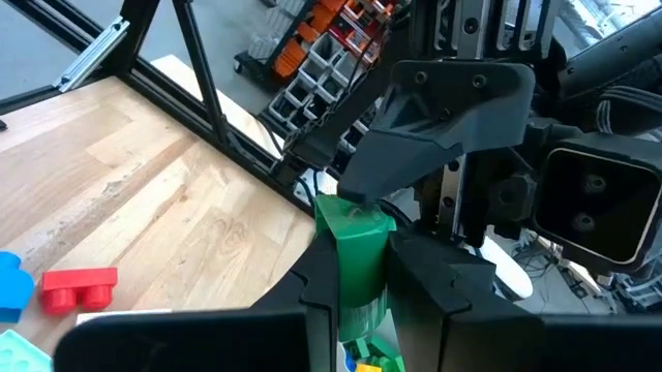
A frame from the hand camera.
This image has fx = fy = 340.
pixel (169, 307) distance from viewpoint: 40.9 centimeters
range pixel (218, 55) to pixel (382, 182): 281.6 centimeters
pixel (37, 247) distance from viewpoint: 36.1 centimeters
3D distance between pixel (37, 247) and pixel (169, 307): 15.4 centimeters
